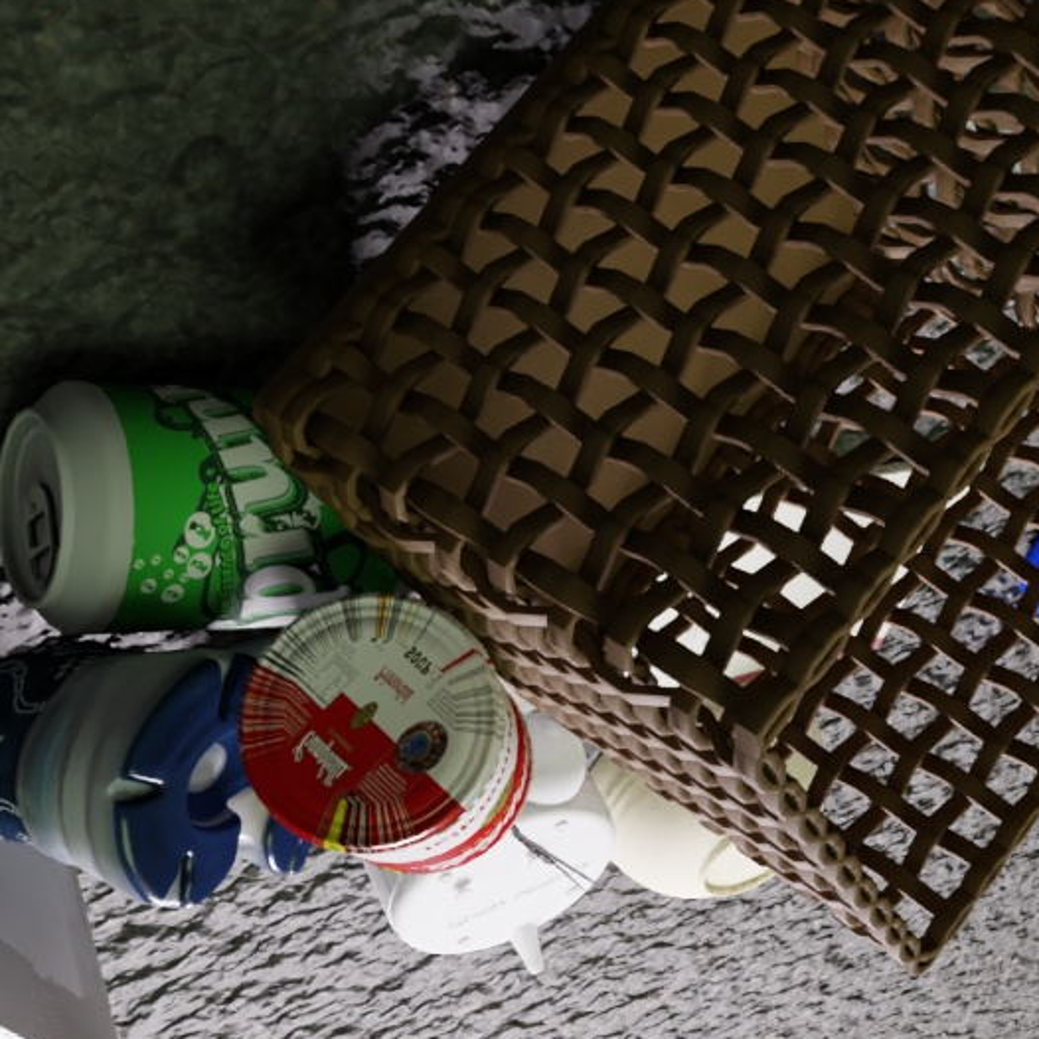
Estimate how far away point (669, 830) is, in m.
0.99
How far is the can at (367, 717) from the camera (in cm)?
64.9
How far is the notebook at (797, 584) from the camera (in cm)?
93.7
